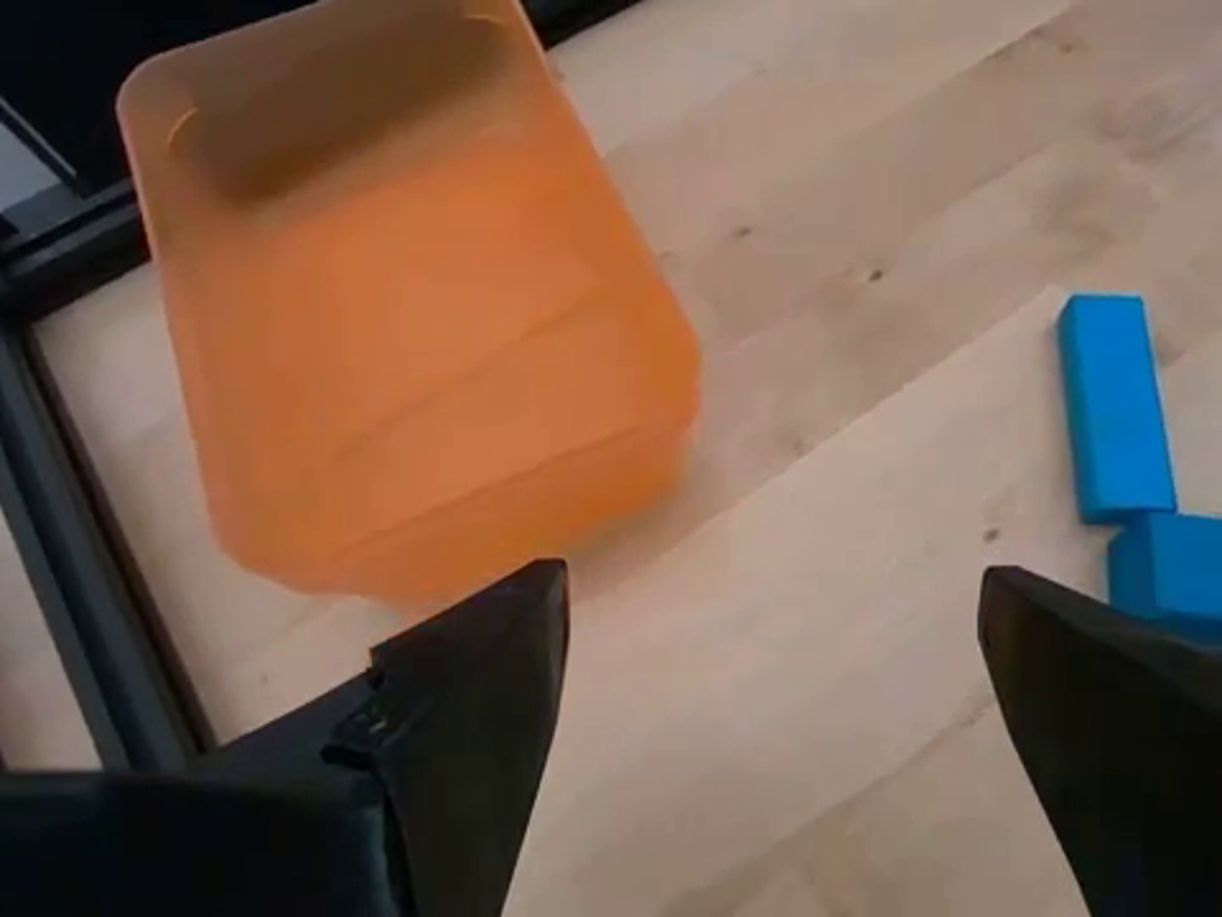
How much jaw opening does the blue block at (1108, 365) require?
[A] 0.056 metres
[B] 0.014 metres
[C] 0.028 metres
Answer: C
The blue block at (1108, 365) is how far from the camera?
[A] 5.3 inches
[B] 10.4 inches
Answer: B
